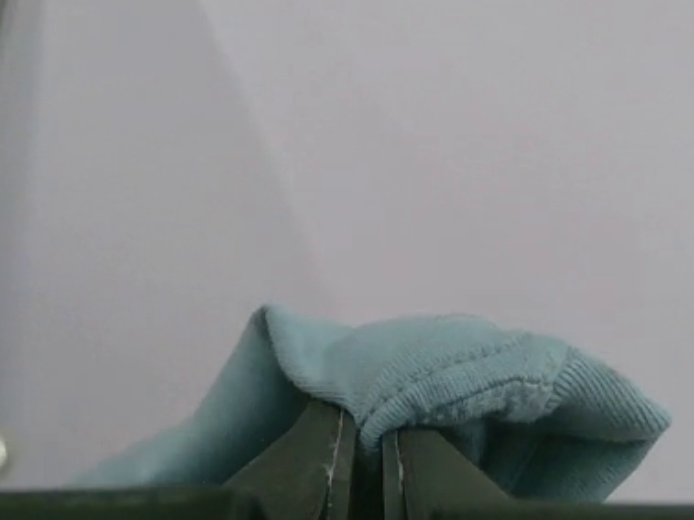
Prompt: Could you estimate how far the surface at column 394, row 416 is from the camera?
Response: 4.4 in

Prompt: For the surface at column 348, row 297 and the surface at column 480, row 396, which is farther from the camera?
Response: the surface at column 348, row 297

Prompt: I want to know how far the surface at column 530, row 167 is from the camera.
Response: 20.9 in

